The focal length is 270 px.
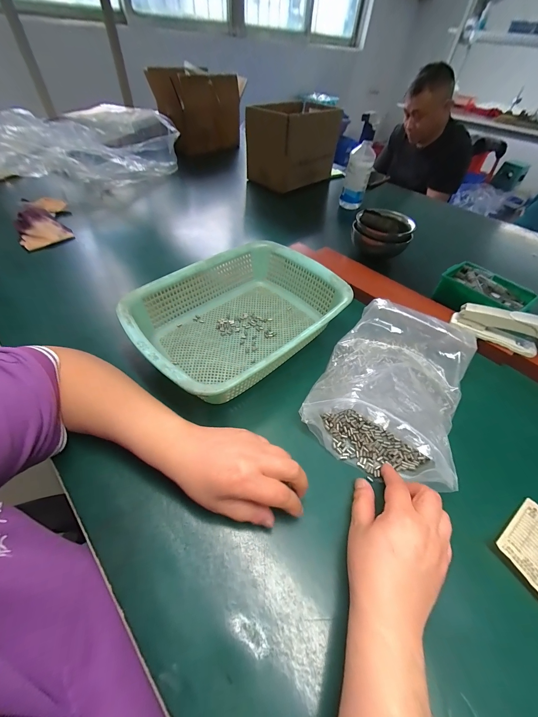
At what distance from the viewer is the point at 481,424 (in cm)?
49.6

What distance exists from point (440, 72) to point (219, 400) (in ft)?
5.048

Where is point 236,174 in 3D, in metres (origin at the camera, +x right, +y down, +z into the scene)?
(-0.129, -0.729, 1.089)

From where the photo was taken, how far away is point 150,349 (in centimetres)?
32.5

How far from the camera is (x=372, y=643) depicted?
0.194 metres

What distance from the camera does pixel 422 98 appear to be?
43.27 inches

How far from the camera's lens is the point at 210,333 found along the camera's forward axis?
17.59 inches

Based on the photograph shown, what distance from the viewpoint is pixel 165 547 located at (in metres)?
0.256

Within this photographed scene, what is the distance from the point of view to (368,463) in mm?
321

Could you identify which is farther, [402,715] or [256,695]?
[256,695]

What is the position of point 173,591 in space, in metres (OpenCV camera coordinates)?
(-0.082, 0.202, 0.237)

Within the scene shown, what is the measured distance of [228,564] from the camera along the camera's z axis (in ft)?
0.833

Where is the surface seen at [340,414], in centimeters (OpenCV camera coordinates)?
(9.2, 7.3, 35.5)

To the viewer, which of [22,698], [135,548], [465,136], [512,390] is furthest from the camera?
[465,136]

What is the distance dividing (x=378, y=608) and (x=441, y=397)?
26.1 centimetres

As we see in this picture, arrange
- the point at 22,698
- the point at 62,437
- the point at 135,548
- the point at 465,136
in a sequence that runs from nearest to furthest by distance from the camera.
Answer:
1. the point at 22,698
2. the point at 135,548
3. the point at 62,437
4. the point at 465,136

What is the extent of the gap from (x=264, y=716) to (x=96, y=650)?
0.131 m

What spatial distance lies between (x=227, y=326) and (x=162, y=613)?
353 mm

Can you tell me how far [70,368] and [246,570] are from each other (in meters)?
0.276

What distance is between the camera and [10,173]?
0.880 meters

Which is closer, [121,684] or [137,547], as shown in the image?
[121,684]

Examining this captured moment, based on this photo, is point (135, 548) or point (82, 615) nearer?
point (82, 615)

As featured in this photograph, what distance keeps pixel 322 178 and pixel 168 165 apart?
0.555 m
